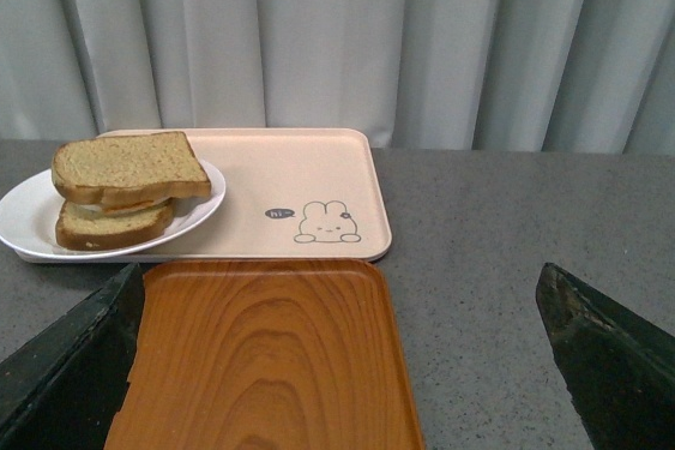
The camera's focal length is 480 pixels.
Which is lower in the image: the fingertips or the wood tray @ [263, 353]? the wood tray @ [263, 353]
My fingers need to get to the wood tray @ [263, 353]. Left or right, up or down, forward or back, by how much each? left by 31 millimeters, down by 242 millimeters, forward by 173 millimeters
